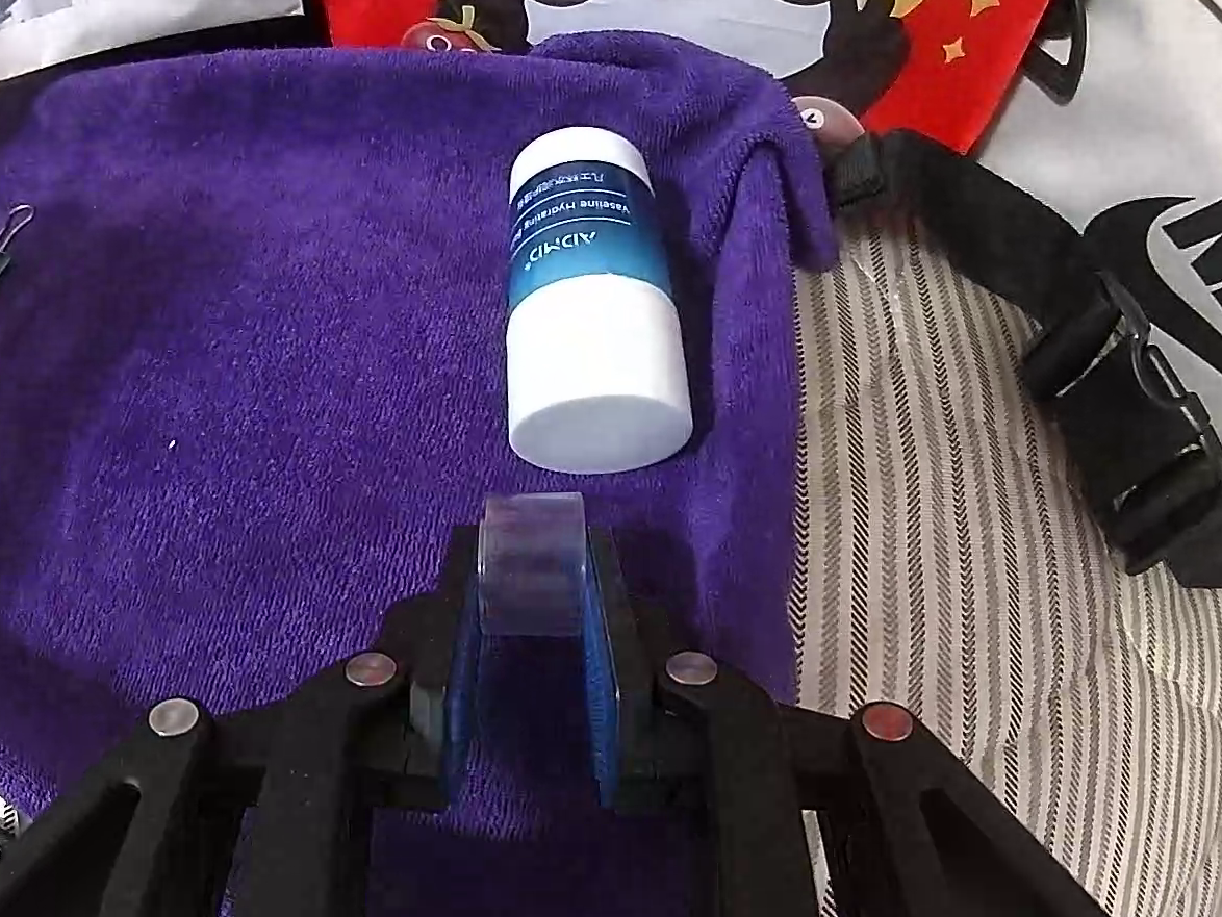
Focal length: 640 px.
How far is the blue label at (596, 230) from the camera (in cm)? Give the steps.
Physical size ~ 3.2 cm
Opposite edges: (510, 238), (657, 226)
Apparent size = sqrt((657 - 510)**2 + (238 - 226)**2) = 147 px
Depth = focal length * physical size / apparent size = 640 * 3.2 / 147 = 13.9 cm
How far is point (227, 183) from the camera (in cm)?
18.8
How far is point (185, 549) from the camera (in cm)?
12.8
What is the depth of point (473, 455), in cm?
14.0
